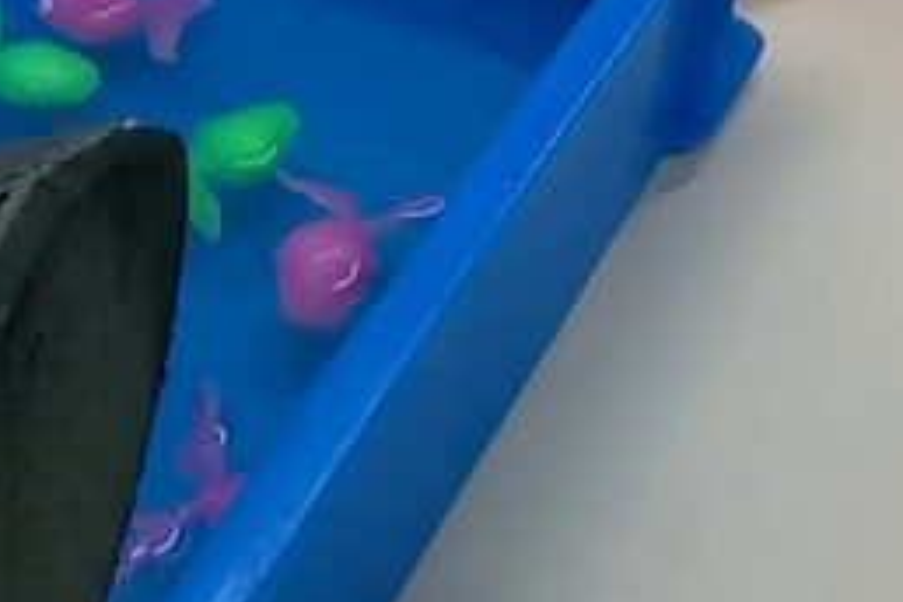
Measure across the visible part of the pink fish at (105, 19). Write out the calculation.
Real size ≈ 3.4 cm
Edges: (47, 22), (198, 15)
Size in the image = sqrt((198 - 47)^2 + (22 - 15)^2) = 151 px
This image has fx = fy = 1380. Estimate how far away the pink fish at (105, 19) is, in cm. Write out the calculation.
Distance = focal length * real size / size in the image = 1380 * 3.4 / 151 = 31.1 cm
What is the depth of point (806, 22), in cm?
33.7
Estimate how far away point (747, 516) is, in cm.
25.7
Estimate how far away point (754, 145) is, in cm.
30.9
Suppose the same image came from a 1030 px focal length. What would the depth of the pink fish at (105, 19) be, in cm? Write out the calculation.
Distance = focal length * real size / size in the image = 1030 * 3.4 / 151 = 23.2 cm
